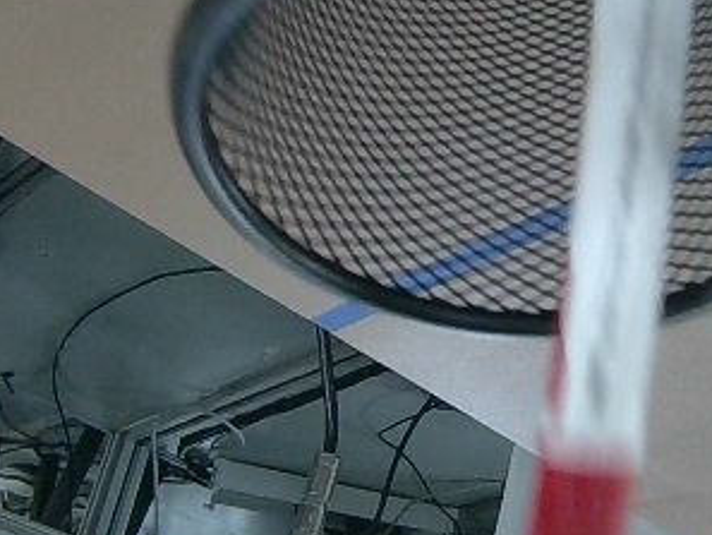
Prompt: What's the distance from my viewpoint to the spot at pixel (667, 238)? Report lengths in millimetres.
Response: Approximately 179 mm.

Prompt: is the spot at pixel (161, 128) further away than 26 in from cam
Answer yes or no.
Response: No.

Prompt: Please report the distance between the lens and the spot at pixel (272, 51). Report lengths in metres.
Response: Approximately 0.180 m.

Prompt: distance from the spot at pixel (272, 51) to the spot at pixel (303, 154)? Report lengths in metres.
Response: Approximately 0.018 m.

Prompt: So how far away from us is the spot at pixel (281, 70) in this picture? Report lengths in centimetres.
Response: Approximately 18.4 cm.

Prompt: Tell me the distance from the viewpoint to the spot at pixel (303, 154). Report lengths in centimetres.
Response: Approximately 18.8 cm.

